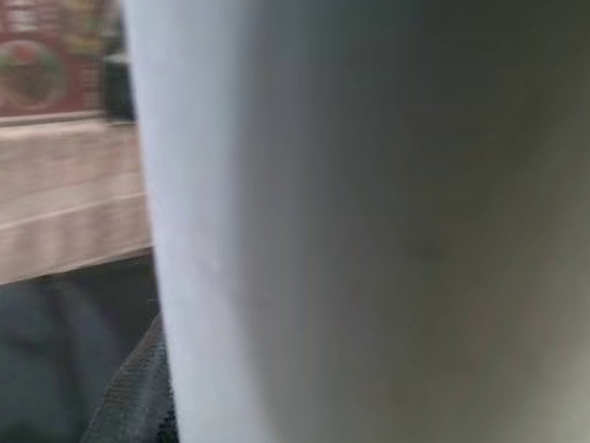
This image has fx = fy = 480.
I'd like to know how much farther the point at (8, 171) is than the point at (482, 257) from where the camera is. -> Depth difference is 42.9 cm.
Give me the direct distance from the point at (161, 371) to the point at (12, 81). -> Around 47.2 cm, point to point.
what's the real distance the point at (105, 403) to the point at (8, 171) -> Looks like 49.0 cm.
